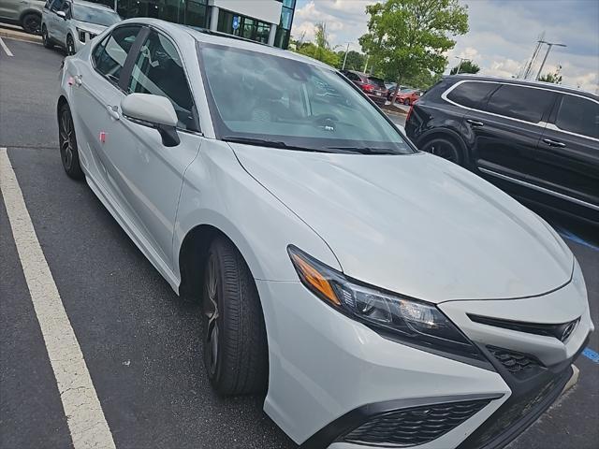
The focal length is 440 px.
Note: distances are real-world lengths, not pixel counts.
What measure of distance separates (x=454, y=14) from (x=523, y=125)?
1973cm

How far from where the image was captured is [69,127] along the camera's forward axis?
3.80 meters

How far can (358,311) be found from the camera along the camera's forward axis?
4.60 ft

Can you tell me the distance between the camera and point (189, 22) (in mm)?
22156

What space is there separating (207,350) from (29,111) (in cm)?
558

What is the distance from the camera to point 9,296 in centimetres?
236

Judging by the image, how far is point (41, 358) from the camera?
201 centimetres

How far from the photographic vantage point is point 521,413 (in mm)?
1613

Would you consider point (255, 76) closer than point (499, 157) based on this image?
Yes

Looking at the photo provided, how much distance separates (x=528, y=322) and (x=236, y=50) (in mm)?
2174

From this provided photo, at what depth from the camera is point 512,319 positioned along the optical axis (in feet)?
4.79

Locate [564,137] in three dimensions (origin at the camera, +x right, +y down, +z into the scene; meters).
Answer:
(3.14, -1.02, 5.16)

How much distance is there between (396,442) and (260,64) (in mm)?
2198

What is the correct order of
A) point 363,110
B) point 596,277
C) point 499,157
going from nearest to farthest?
1. point 363,110
2. point 596,277
3. point 499,157

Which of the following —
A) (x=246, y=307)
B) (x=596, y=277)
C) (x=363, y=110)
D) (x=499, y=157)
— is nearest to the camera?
(x=246, y=307)

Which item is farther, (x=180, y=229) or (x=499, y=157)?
(x=499, y=157)

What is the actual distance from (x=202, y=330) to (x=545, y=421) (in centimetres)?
188

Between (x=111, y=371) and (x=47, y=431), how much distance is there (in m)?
0.38

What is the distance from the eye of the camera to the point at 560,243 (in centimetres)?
221

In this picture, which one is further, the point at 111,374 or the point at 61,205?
the point at 61,205

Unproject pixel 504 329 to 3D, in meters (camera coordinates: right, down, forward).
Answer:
(0.68, 0.35, 1.45)

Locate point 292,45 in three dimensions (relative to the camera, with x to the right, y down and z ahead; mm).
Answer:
(-772, -19702, 47969)

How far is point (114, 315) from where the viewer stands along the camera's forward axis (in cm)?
240
